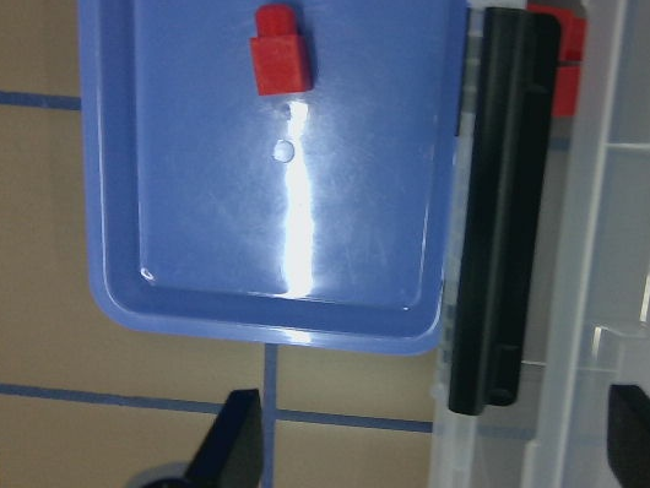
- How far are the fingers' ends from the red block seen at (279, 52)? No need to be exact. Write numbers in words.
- Twenty-seven centimetres
